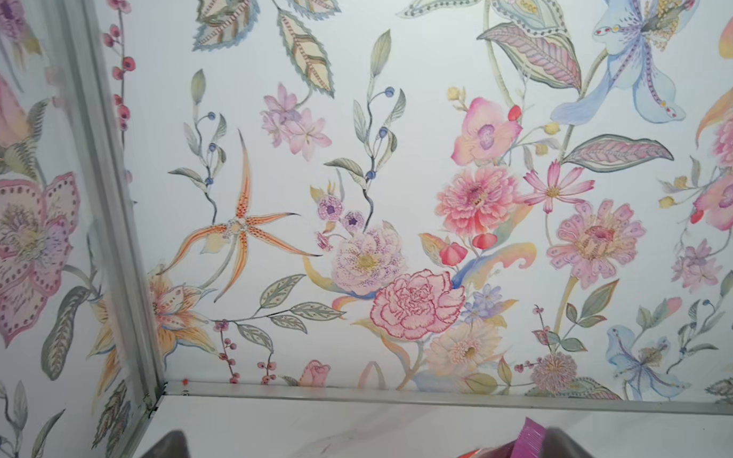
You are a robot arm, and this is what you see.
* **point (497, 250) camera range:** 0.567 m.
* **nearest to cam (point (501, 235)|point (568, 449)):** Point (568, 449).
* **depth to point (361, 248):** 0.553 m.
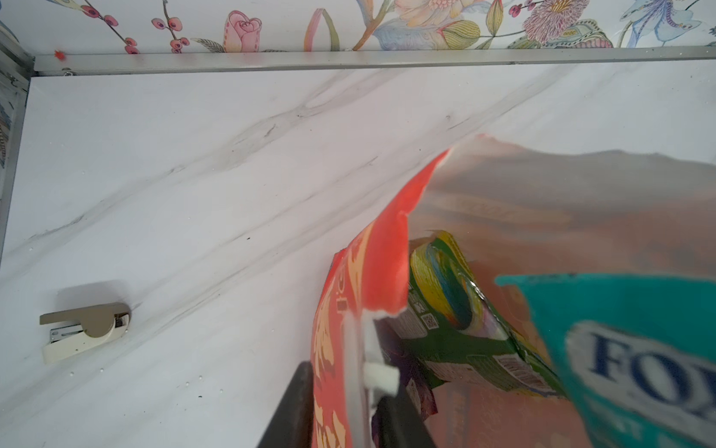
* **point (37, 368) camera range:** 0.256 m.
* **nearest to cam (point (406, 418)|point (63, 308)):** Point (406, 418).
* **depth to point (316, 143):** 0.350 m.
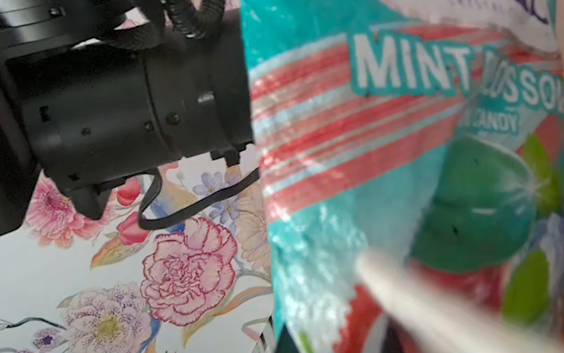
* **point (37, 252) camera range:** 0.603 m.
* **nearest to cam (point (351, 2)|point (227, 132)):** Point (351, 2).
* **depth to point (502, 41):** 0.098 m.
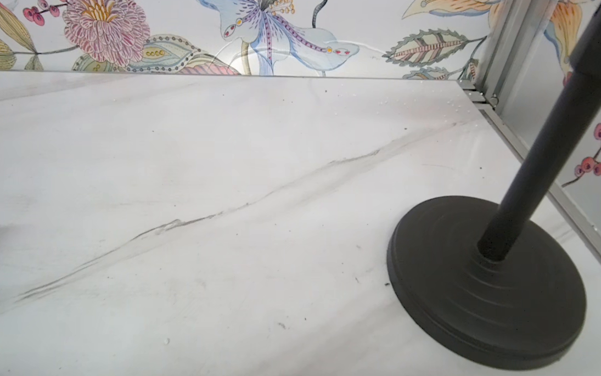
* **point (208, 15) camera range:** 0.440 m.
* **nearest to cam (point (93, 360)|point (215, 238)):** Point (93, 360).
* **depth to point (80, 48):** 0.439 m.
